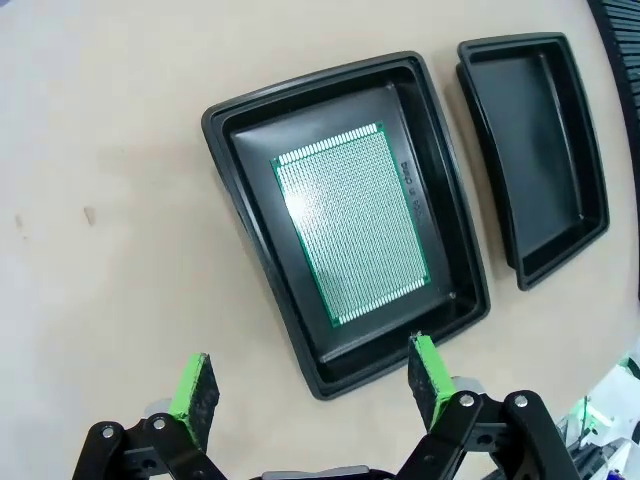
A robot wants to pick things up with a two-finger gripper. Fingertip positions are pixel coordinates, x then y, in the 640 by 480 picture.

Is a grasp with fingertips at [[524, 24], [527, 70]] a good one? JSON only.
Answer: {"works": true}

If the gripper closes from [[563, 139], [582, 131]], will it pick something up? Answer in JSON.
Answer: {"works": true}

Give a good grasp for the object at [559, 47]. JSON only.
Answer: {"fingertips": [[477, 248], [513, 191]]}

